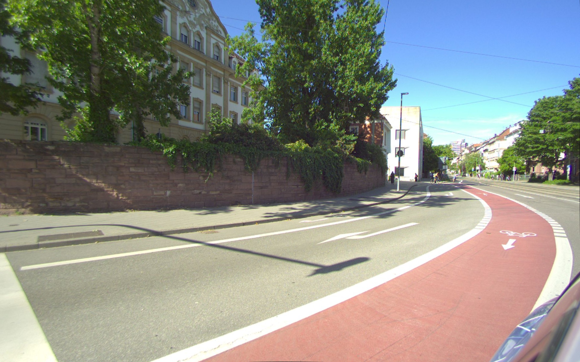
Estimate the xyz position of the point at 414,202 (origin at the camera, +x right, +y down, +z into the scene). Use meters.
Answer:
(7.49, 1.39, 17.47)

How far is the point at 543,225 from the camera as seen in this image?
362 inches

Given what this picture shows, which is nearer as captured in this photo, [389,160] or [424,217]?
[424,217]

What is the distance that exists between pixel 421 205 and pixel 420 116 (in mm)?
45652

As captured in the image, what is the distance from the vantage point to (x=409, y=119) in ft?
185

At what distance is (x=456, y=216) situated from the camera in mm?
11215

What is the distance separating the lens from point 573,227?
8.88m

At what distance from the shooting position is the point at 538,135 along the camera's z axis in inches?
2055

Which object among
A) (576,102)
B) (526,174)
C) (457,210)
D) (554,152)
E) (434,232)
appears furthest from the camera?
(526,174)

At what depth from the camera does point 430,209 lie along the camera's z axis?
1374cm

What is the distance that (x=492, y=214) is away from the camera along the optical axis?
11900 mm

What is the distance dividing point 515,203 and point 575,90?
40381 millimetres

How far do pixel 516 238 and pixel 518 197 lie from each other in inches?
638

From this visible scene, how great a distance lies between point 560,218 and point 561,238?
4.60 metres

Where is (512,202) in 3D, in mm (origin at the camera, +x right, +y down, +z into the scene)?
(12883, 1353, 17095)

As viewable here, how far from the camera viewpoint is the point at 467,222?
9948 mm

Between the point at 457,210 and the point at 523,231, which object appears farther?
the point at 457,210

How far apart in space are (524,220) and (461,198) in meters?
9.84

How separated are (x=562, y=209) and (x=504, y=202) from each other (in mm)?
3118

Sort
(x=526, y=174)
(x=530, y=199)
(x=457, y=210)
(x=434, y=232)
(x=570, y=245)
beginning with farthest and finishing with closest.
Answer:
(x=526, y=174) → (x=530, y=199) → (x=457, y=210) → (x=434, y=232) → (x=570, y=245)

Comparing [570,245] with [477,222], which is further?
[477,222]

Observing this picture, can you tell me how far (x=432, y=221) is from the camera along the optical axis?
398 inches

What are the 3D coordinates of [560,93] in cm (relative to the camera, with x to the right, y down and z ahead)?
(4760, -1401, 5201)
